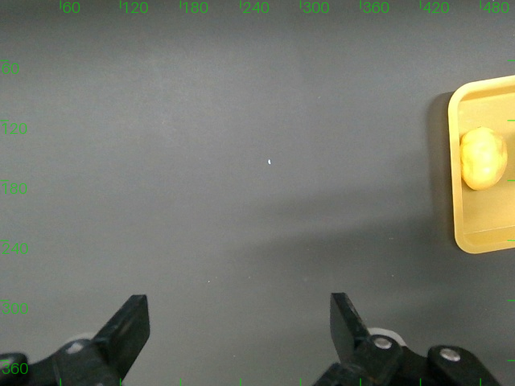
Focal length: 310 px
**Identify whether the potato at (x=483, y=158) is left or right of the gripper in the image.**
right

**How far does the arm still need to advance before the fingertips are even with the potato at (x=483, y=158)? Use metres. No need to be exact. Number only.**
0.29

